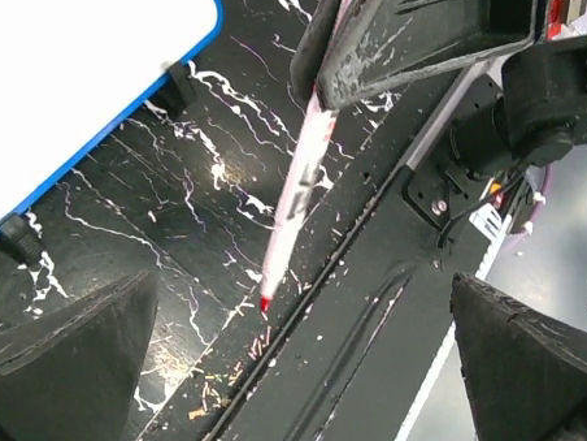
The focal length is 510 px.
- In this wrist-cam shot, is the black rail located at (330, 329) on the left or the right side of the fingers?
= right
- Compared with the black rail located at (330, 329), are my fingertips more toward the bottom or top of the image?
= top
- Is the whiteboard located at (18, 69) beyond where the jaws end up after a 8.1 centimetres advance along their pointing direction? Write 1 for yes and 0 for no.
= 1
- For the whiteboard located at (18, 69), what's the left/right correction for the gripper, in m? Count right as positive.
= -0.16
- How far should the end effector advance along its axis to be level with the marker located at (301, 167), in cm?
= 4
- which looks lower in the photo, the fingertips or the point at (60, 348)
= the point at (60, 348)
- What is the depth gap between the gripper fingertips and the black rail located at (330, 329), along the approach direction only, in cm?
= 11
